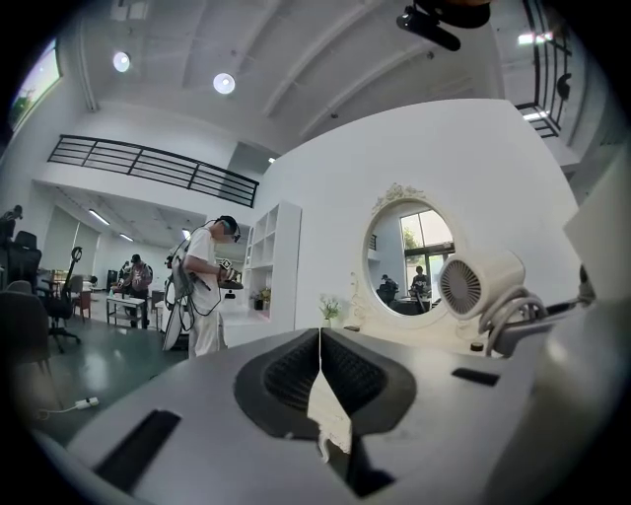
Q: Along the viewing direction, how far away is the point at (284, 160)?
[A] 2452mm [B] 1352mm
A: A
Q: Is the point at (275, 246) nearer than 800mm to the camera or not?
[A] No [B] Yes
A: A
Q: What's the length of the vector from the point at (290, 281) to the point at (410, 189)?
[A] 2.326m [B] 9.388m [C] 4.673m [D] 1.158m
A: D
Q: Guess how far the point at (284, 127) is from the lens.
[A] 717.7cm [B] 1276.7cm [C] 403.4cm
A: C
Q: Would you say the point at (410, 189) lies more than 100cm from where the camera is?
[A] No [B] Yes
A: A
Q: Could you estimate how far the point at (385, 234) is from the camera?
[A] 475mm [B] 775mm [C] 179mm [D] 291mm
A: B
